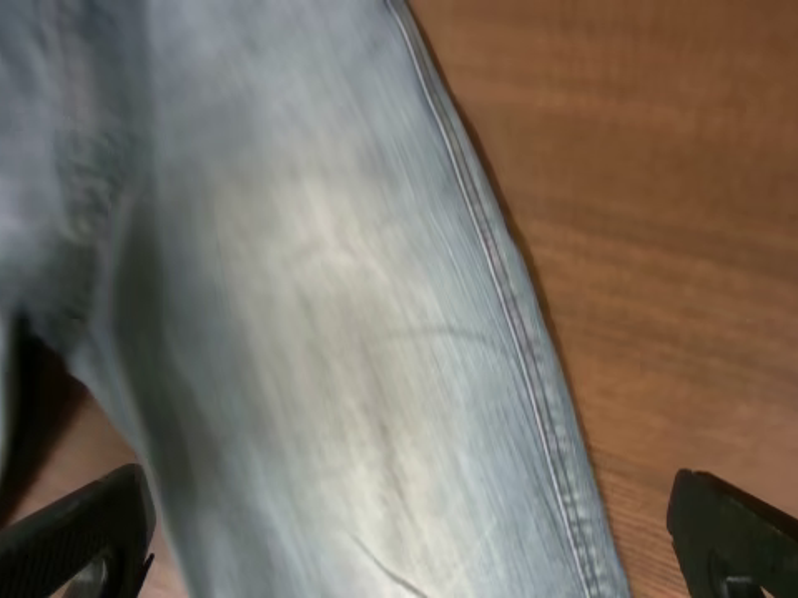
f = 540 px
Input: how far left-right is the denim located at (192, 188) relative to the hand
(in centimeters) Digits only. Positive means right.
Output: -13.7
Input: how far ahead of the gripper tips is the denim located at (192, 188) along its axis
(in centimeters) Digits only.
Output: 24.0
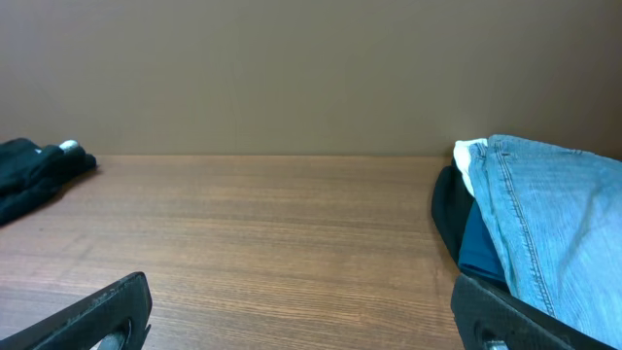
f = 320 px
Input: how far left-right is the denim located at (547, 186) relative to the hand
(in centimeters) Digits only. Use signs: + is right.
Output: +30.6
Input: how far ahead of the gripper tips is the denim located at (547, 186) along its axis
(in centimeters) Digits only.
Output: 28.9
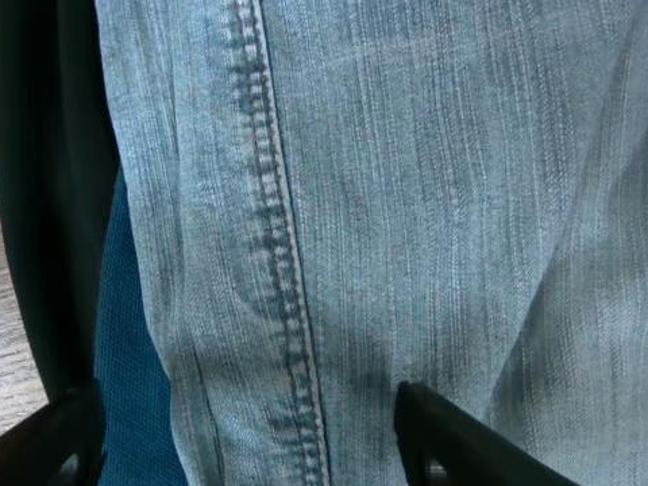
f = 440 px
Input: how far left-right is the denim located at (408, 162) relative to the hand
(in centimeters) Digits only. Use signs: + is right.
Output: +3.4
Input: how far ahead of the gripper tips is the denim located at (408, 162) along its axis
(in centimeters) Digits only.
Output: 2.8
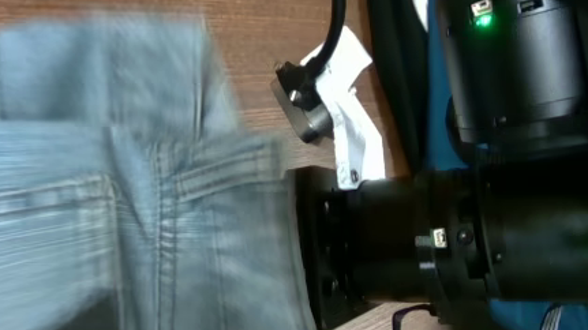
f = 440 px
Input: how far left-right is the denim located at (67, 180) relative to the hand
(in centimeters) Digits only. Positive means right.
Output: -11.3
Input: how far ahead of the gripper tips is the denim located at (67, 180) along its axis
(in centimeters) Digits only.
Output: 12.7
